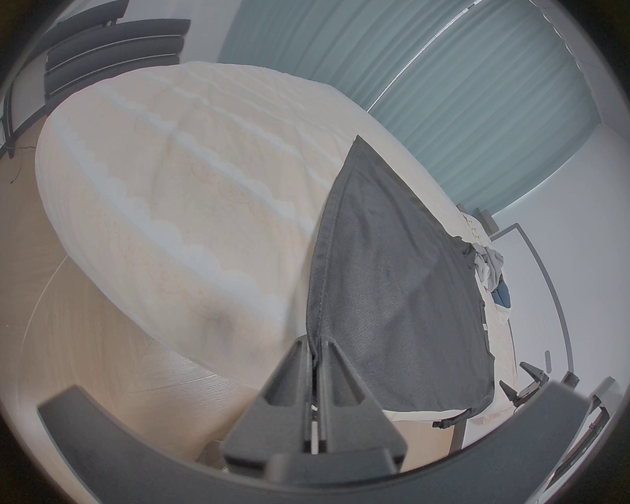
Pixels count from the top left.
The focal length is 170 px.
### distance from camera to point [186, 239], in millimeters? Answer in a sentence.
Looking through the camera, point [186, 239] is about 92 millimetres away.

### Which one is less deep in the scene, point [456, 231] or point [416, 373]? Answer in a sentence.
Of point [456, 231] and point [416, 373], the camera is closer to point [416, 373].

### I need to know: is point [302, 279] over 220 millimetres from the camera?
no

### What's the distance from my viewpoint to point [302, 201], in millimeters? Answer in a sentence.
From where the picture was taken, point [302, 201] is about 160 millimetres away.

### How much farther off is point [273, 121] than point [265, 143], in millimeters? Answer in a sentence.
From the viewpoint, point [273, 121] is farther than point [265, 143] by approximately 33 millimetres.

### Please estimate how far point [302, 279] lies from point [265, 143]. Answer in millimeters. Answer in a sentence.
Measured in 3D, the distance from point [302, 279] to point [265, 143] is 157 millimetres.

